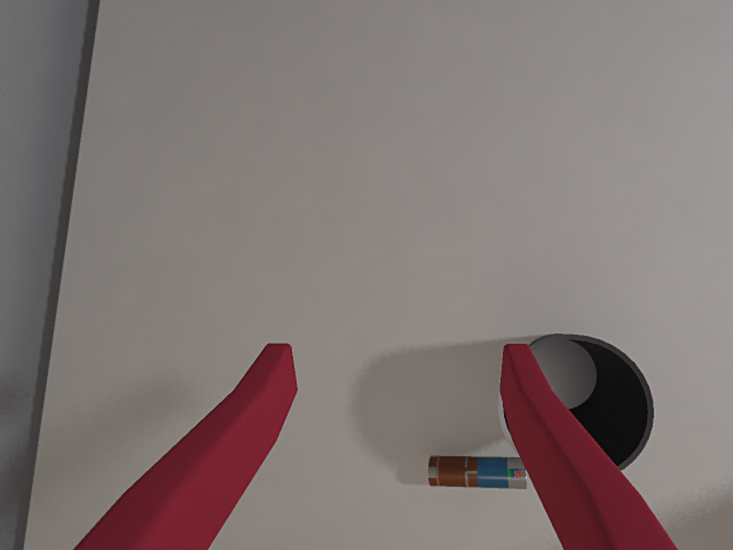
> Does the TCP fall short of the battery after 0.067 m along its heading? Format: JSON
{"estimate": true}
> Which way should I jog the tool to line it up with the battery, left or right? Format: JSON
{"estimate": "right"}
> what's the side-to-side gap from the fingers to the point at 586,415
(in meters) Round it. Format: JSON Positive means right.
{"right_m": 0.12}
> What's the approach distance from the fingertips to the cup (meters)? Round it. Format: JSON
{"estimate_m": 0.10}
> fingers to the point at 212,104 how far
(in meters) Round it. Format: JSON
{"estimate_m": 0.31}
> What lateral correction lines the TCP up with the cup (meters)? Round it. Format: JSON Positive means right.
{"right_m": 0.13}
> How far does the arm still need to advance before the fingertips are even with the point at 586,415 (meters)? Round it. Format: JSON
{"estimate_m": 0.09}
